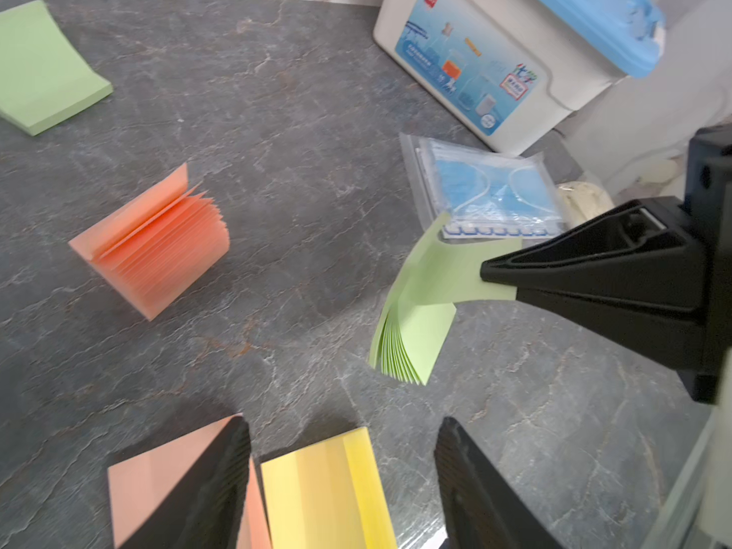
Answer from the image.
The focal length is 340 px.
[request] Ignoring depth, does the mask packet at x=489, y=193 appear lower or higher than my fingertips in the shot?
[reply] In the shot, the mask packet at x=489, y=193 appears higher than the fingertips.
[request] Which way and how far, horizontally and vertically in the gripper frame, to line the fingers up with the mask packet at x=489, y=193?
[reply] It's 0.186m right and 0.044m down in the gripper's frame.
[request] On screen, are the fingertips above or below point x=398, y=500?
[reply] In the photo, the fingertips are above point x=398, y=500.
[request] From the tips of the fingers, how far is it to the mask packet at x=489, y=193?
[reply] 0.384m, roughly.
